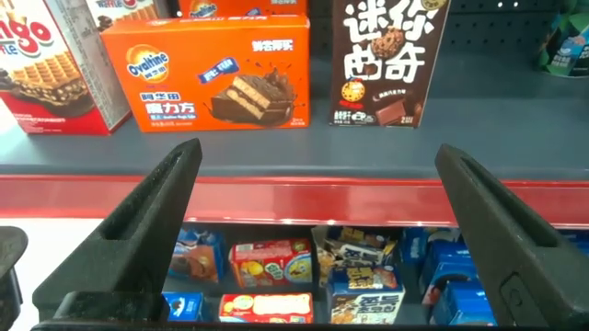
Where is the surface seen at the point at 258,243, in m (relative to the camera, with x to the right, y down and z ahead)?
(-0.071, 0.149, 0.613)

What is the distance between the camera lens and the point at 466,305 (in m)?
0.455

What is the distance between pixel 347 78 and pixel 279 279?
0.453m

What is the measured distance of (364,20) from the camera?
271 mm

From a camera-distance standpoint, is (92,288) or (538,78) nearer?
(92,288)

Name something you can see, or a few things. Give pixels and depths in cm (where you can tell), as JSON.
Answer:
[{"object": "brown cookie box", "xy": [391, 60], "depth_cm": 28.8}, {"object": "orange cake box", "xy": [207, 74]}]

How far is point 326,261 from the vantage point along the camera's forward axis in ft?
1.827

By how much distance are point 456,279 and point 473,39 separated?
398 millimetres

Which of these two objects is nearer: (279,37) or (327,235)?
(279,37)

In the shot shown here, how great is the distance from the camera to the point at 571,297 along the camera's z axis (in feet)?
0.214

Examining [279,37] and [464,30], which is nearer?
[279,37]

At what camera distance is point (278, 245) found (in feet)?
1.997

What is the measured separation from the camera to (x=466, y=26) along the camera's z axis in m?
0.450

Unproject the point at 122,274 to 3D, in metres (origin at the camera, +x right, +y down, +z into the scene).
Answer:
(-0.039, 0.024, 0.069)

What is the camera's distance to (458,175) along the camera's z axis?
4.30 inches

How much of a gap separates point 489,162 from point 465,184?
0.223 m

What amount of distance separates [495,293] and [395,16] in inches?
9.87

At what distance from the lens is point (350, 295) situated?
0.464m
